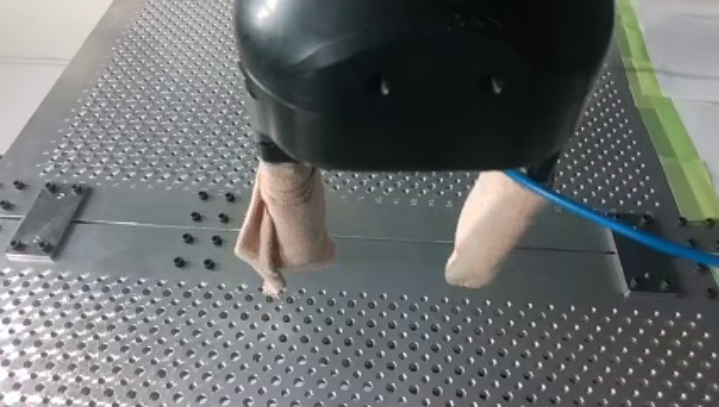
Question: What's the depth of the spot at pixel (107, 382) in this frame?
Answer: Looks like 44.8 centimetres.

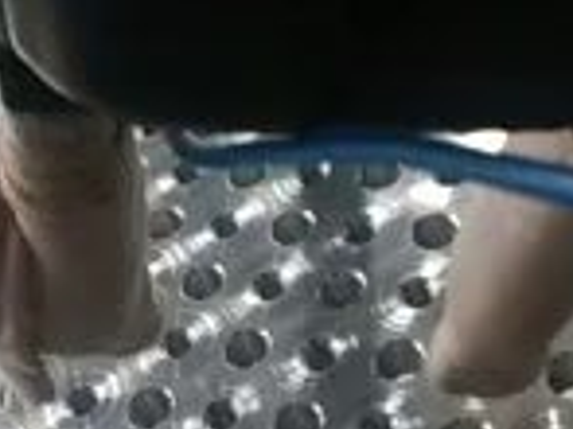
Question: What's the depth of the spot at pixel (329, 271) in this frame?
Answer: Looks like 21.4 centimetres.

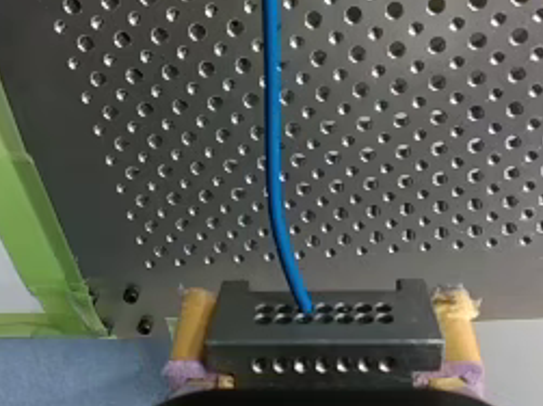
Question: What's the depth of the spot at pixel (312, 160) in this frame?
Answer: Looks like 37.2 centimetres.

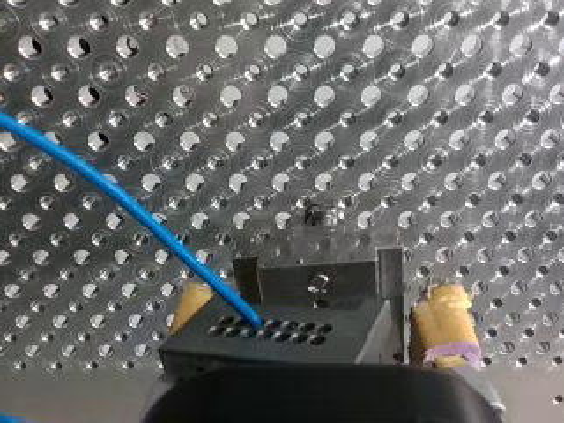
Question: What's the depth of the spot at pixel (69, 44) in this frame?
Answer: Looks like 23.5 centimetres.

